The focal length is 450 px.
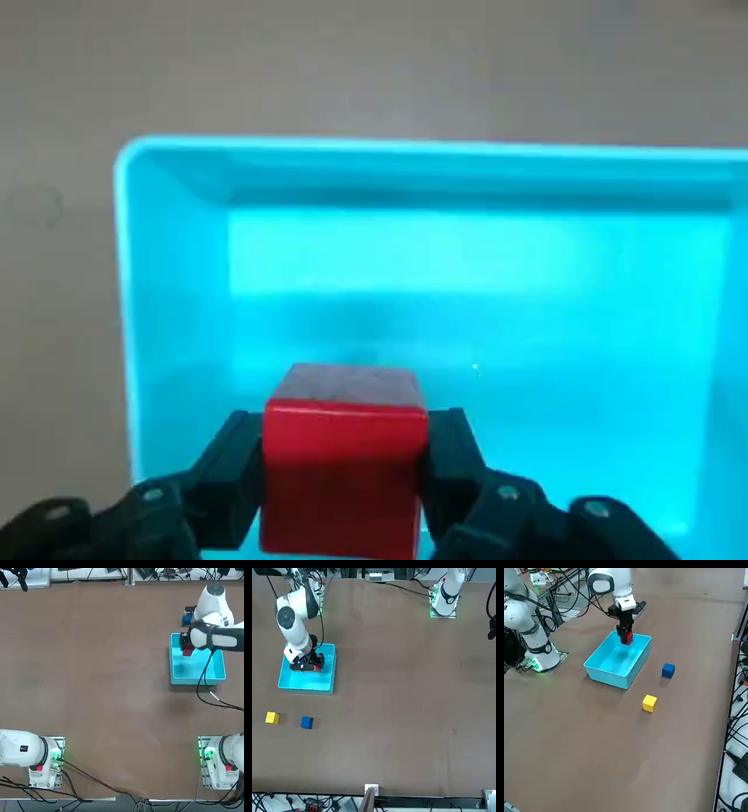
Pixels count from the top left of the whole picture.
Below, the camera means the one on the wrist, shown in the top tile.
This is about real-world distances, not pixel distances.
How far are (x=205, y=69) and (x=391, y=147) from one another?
6.08 inches

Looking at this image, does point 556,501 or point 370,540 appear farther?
point 556,501

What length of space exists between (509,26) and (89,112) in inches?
9.60

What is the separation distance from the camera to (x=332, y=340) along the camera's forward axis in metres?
0.275

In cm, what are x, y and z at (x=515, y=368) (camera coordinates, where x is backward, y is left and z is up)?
(-28.0, -8.6, -5.2)

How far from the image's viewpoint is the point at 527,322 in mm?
276

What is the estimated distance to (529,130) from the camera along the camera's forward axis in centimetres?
26.2

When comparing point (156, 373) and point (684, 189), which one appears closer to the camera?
point (156, 373)

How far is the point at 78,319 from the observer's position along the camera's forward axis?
27.1 cm

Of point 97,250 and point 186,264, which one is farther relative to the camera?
point 97,250

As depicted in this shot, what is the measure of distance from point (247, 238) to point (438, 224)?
0.113m

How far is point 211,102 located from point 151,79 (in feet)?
0.118

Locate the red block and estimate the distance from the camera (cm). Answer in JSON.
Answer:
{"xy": [343, 450], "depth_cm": 12.0}

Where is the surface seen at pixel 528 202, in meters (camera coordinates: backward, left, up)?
(-0.266, -0.089, 0.049)

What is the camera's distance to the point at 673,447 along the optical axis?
289 millimetres

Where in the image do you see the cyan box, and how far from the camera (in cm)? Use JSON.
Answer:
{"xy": [175, 304], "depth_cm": 20.9}

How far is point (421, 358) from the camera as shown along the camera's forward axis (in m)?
0.278

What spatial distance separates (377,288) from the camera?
271mm

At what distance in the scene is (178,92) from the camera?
0.838 feet
